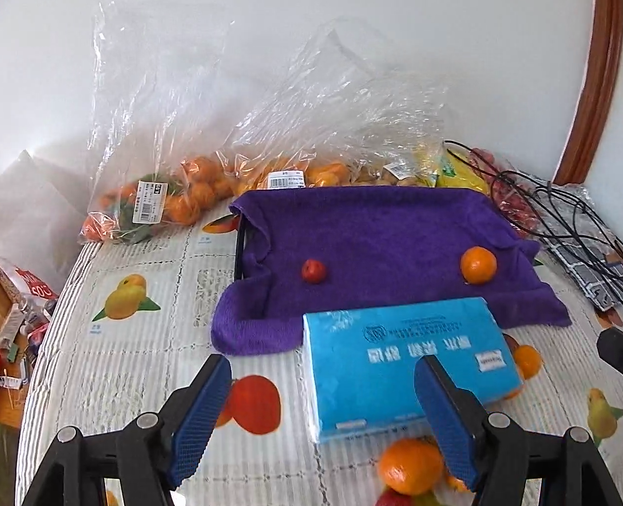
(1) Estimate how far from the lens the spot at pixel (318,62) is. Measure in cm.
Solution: about 30.5 cm
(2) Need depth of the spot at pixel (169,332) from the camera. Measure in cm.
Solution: about 26.8 cm
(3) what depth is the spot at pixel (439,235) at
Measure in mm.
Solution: about 378 mm
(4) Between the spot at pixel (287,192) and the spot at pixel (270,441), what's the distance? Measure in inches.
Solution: about 11.4 in
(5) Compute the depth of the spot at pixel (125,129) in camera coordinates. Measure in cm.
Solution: about 26.3 cm
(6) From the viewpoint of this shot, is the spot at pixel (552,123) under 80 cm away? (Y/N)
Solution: Y
